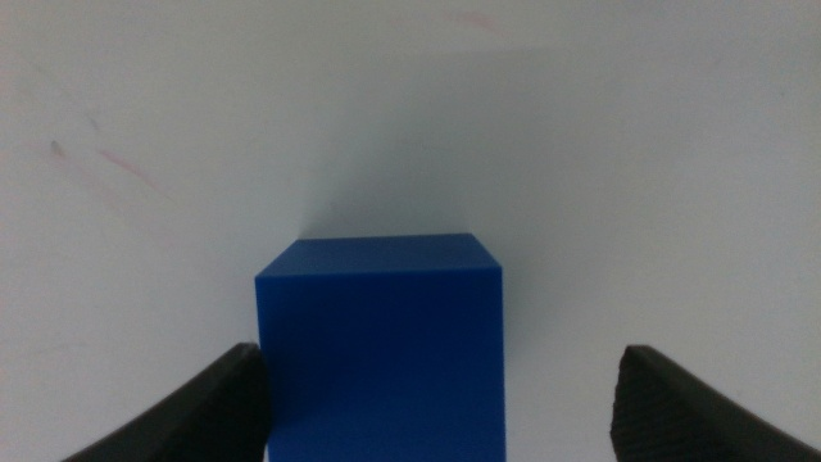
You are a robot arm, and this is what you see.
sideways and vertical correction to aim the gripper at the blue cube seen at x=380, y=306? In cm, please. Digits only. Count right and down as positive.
(-1.3, -1.4)
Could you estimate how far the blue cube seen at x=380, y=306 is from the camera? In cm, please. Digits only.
12.0
